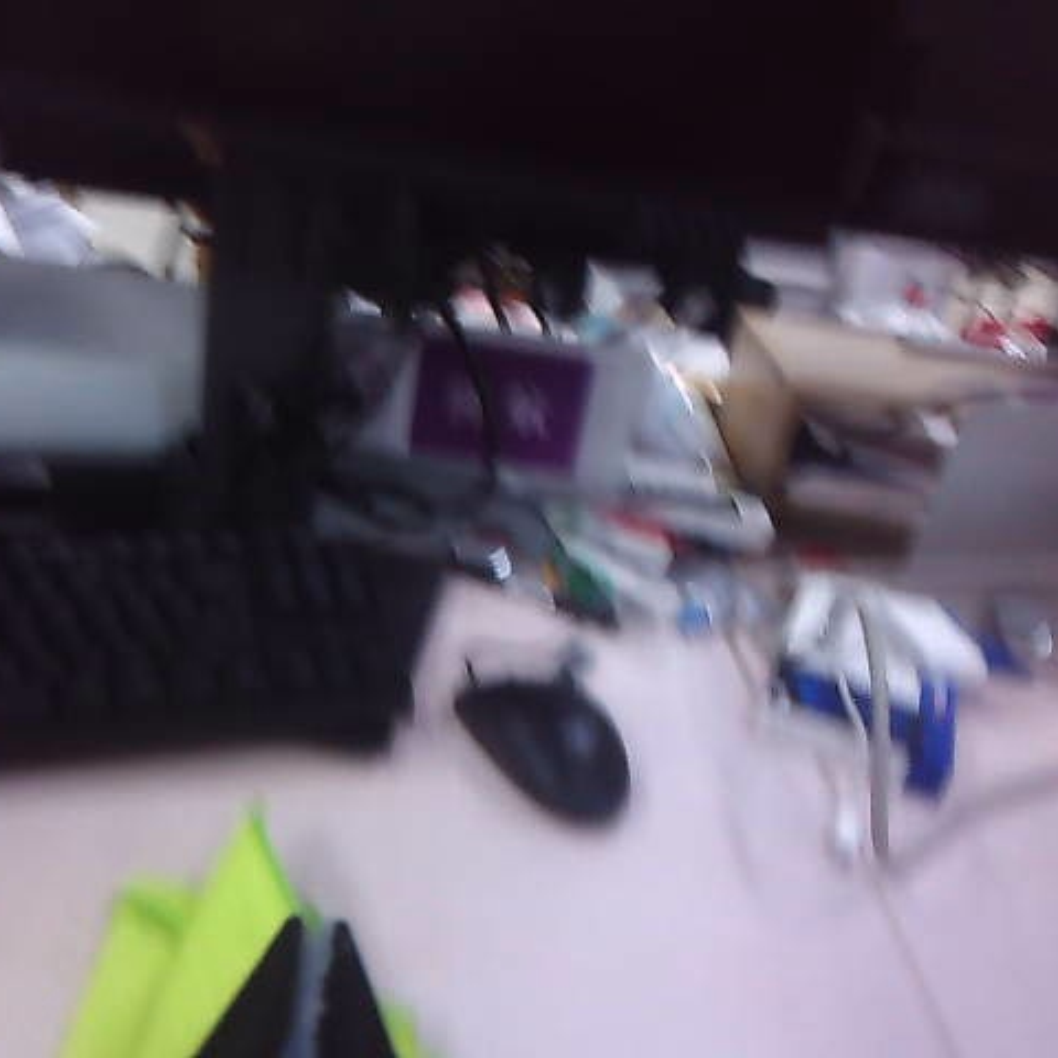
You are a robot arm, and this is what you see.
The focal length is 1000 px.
Before the grasp: does the mouse at pixel x=549, y=737 fit within a 2.7 cm grip aperture? Yes or no?
No
What's your best estimate of how long the mouse at pixel x=549, y=737 is? Give it in centimetres. A rough figure will do. Tell me briefly.
Best guess, 9 cm.
Give me the range from the camera to the mouse at pixel x=549, y=737. Give it in centimetres. A rough figure will do. Tell me briefly.
48 cm from the camera.
